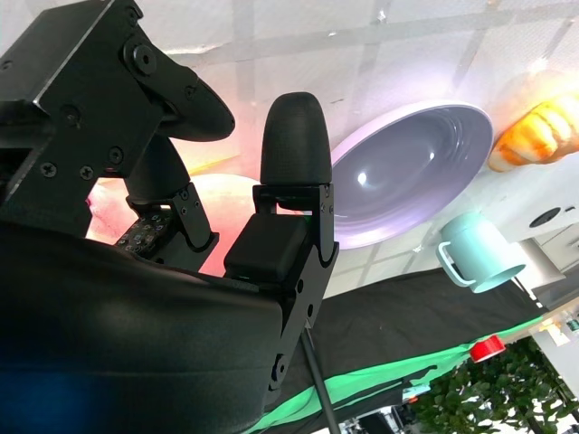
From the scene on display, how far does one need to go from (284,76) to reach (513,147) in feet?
0.90

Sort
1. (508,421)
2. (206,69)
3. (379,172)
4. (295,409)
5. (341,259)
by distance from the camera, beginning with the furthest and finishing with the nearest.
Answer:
(508,421) > (295,409) > (341,259) > (379,172) > (206,69)

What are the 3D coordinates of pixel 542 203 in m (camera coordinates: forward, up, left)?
(0.589, 0.026, -0.418)

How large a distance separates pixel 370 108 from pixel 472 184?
0.23m

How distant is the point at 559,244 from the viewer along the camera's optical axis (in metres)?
1.76

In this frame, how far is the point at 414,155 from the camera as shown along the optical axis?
0.35 meters

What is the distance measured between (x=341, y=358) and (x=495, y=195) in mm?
543

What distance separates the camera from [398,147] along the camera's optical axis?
33.1cm

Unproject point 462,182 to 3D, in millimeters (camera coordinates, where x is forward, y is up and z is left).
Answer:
(369, 39, -177)

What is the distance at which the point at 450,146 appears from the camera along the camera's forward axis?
33.7 centimetres

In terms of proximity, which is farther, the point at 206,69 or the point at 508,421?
the point at 508,421

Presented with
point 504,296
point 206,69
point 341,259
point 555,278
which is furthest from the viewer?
point 555,278

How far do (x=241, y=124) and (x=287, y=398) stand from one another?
737 millimetres

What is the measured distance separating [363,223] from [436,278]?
2.403 ft

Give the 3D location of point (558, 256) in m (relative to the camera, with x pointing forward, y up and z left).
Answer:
(1.786, -0.186, -1.351)

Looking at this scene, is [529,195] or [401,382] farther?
[401,382]

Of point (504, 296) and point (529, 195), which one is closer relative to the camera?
point (529, 195)

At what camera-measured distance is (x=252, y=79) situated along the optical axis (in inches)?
8.86

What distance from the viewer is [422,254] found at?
0.58 metres

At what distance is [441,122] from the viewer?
0.30 meters

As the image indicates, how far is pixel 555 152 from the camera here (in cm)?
36.4

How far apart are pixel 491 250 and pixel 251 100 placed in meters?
0.39

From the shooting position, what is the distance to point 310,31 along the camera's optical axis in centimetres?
21.3
